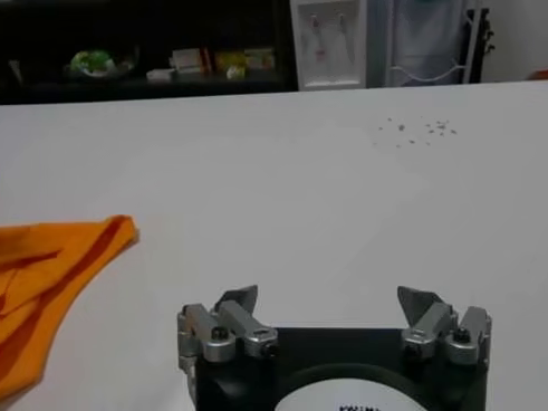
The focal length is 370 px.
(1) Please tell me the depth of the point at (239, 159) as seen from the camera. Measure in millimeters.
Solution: From the viewpoint of this photo, the point at (239, 159) is 495 mm away.
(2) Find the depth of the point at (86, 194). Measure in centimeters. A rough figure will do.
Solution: From the viewpoint of this photo, the point at (86, 194) is 48 cm away.
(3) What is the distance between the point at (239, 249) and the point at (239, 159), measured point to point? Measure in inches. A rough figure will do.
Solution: The distance separating the point at (239, 249) and the point at (239, 159) is roughly 7 in.
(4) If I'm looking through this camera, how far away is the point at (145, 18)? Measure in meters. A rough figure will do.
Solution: The point at (145, 18) lies at roughly 1.92 m from the camera.
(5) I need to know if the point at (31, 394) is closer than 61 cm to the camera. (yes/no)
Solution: Yes
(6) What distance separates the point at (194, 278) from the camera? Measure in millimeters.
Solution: The camera sees the point at (194, 278) at a depth of 337 mm.
